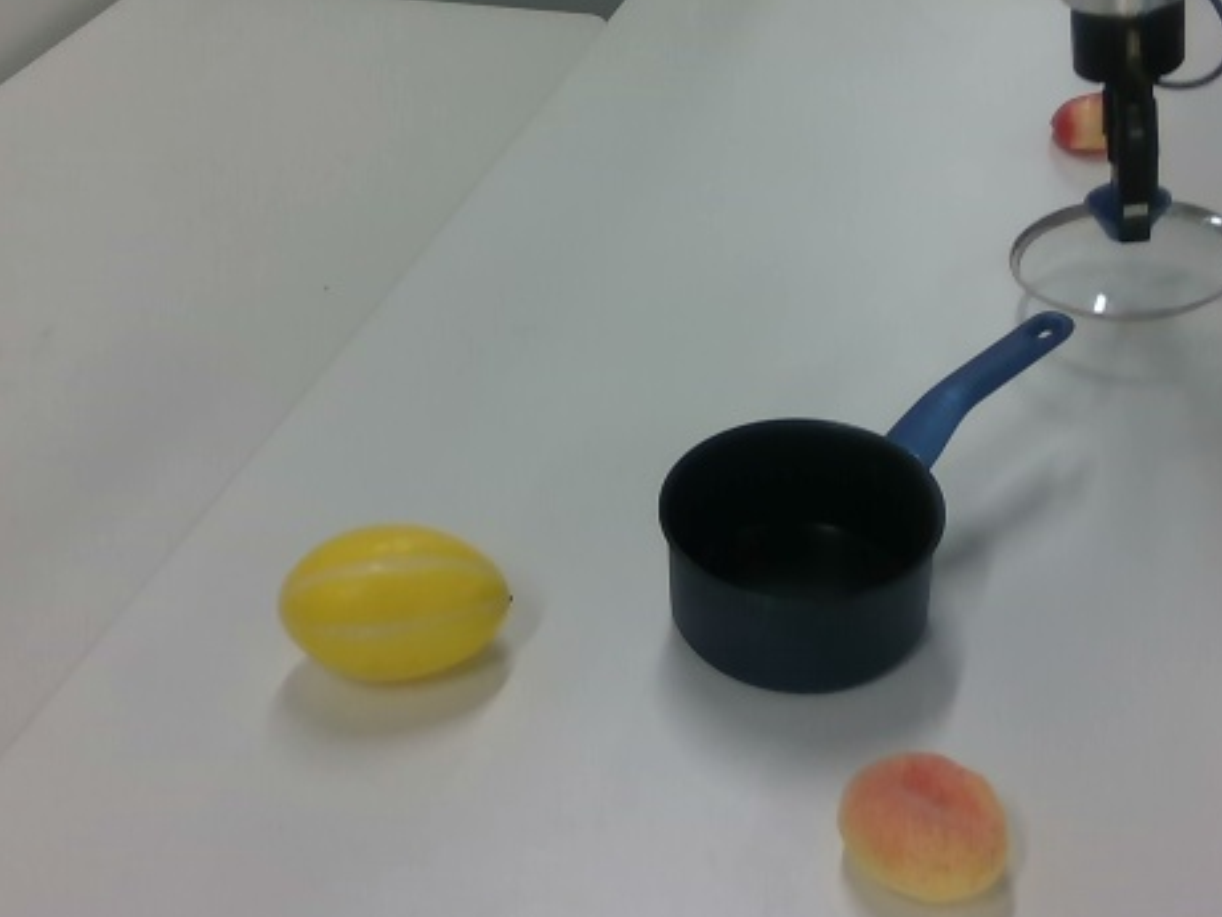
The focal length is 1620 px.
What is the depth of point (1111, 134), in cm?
115.2
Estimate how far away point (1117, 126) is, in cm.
115.0
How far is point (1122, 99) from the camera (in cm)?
112.4
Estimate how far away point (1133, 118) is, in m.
1.12
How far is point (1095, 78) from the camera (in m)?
1.13
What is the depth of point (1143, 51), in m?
1.10
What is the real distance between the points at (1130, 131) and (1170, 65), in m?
0.06
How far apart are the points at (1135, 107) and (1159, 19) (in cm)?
6.3
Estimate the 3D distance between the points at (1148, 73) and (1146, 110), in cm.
2.6
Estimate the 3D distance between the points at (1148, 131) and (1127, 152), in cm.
2.0
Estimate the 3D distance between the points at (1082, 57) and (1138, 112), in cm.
5.5
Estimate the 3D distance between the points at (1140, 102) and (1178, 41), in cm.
4.7
